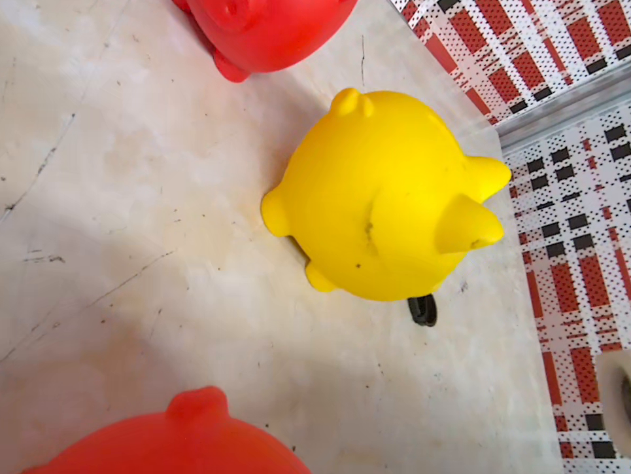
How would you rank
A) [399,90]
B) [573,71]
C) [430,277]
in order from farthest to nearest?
[573,71]
[399,90]
[430,277]

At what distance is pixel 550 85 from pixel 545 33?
0.096 meters

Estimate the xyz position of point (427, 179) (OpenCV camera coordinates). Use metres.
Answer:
(0.054, -0.026, 0.240)

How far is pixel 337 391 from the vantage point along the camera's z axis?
280 millimetres

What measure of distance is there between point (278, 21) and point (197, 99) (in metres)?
0.062

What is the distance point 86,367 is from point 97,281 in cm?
3.5

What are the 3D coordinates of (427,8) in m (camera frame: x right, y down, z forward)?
(0.143, -0.288, 0.660)

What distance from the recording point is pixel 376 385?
1.036 ft

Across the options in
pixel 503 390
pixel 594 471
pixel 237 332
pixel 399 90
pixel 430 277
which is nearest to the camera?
pixel 237 332

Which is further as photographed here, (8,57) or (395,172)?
(395,172)

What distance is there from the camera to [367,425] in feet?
0.963

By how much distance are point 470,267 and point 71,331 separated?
444 millimetres

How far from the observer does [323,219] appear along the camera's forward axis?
246 mm

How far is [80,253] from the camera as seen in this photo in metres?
0.174

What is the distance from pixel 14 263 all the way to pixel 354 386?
217 mm

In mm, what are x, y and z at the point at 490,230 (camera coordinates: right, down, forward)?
(82, -2, 236)

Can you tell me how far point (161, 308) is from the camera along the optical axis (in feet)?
0.649

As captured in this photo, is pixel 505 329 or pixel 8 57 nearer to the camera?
pixel 8 57

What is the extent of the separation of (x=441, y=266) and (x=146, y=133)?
170 millimetres

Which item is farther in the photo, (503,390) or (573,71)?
(573,71)

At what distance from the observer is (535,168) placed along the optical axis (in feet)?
2.637

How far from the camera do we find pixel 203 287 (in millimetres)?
221

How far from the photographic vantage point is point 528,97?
78.9 centimetres
